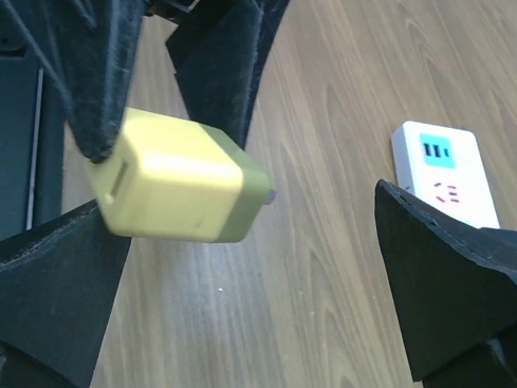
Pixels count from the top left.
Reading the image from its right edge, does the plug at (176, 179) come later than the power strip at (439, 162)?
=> yes
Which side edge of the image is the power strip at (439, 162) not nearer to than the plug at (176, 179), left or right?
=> left
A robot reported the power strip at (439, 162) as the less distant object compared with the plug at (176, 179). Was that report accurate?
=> no
